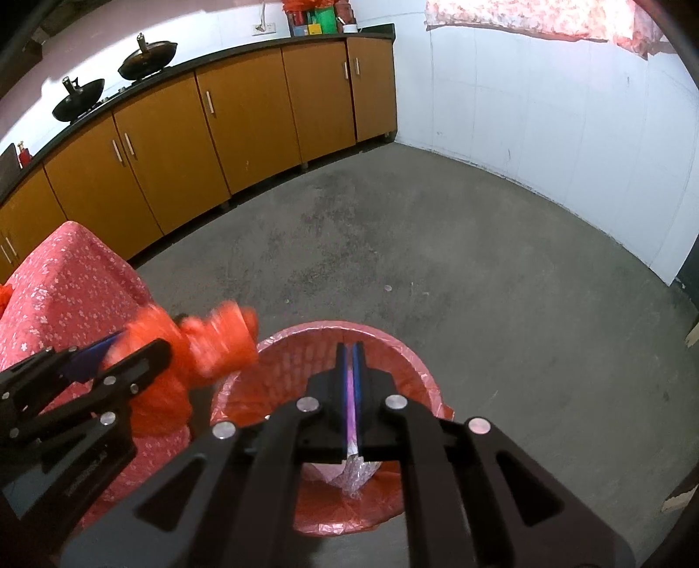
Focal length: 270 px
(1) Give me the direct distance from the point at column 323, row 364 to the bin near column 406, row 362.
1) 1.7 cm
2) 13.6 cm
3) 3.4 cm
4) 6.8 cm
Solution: 2)
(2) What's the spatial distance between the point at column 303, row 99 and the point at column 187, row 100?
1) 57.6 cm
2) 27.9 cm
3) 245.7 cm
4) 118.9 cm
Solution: 1)
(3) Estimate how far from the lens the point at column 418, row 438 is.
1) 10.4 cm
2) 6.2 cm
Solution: 2)
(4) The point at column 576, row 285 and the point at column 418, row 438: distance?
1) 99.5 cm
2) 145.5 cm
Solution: 1)
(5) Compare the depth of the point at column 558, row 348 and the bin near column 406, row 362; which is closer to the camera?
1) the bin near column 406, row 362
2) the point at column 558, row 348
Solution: 1)
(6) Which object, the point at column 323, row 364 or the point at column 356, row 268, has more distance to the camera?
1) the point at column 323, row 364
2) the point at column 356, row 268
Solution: 2)
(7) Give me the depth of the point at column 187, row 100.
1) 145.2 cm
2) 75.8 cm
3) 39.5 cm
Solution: 2)
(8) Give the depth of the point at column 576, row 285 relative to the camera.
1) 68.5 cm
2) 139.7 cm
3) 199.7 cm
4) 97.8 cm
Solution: 1)
